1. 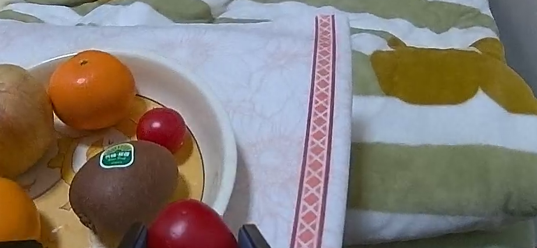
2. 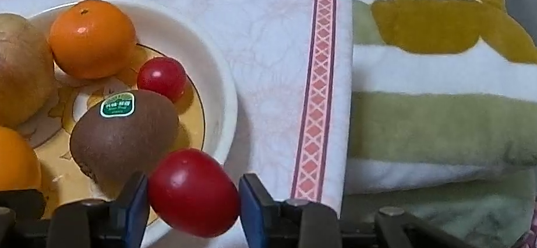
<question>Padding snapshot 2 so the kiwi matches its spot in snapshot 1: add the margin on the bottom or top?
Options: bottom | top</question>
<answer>top</answer>
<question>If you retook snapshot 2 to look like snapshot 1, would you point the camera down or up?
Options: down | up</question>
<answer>up</answer>
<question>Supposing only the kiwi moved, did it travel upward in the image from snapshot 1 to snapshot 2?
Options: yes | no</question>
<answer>yes</answer>
